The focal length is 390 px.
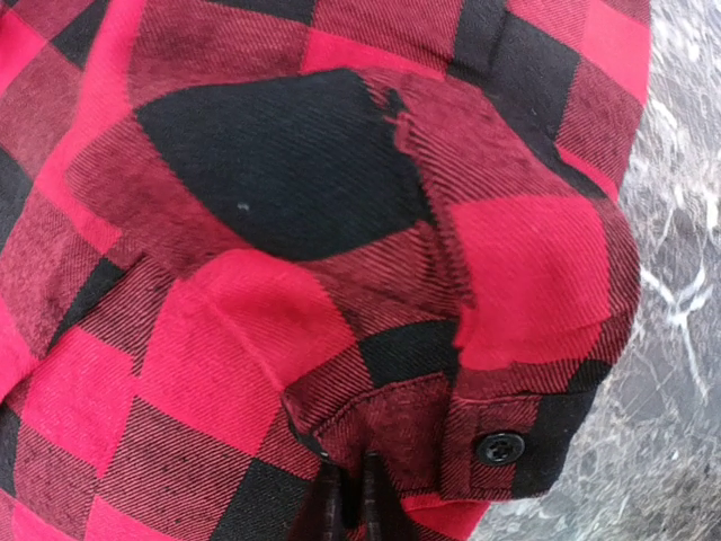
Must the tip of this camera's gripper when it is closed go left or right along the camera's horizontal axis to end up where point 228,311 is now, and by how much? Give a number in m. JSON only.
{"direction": "left", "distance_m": 0.028}

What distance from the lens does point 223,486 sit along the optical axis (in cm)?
9.1

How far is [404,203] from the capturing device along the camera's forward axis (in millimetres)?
65

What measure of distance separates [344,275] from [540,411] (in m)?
0.05

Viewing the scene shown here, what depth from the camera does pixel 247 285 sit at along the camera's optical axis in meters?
0.08

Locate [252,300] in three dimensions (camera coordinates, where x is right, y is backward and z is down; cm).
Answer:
(-2.1, -8.2, 0.6)

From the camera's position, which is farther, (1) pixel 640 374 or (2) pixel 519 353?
(1) pixel 640 374

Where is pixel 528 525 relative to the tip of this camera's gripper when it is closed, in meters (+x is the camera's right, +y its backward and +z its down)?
(0.060, -0.008, 0.035)

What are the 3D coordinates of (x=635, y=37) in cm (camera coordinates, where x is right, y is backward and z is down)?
(10.7, -9.9, -8.8)

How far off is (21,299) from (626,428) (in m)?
0.20

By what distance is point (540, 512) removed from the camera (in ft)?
0.34

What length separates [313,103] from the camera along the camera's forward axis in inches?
2.51

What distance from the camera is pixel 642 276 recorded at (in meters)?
0.11

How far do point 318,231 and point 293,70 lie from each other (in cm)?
4.4

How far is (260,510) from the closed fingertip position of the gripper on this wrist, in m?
0.03

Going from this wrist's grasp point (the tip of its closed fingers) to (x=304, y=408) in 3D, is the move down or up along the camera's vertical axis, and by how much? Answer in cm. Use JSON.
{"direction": "up", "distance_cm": 2.0}

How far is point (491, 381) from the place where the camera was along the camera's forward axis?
0.07 meters

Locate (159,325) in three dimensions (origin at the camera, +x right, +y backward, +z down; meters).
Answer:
(-0.049, -0.090, 0.014)

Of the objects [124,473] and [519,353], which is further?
[124,473]

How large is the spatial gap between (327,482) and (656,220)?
0.14 metres

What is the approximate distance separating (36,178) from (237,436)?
0.315 ft

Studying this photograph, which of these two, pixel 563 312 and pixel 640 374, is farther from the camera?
pixel 640 374

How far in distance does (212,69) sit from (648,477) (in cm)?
19.9

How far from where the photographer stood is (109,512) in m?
0.09

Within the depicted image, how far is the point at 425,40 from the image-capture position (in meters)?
0.09
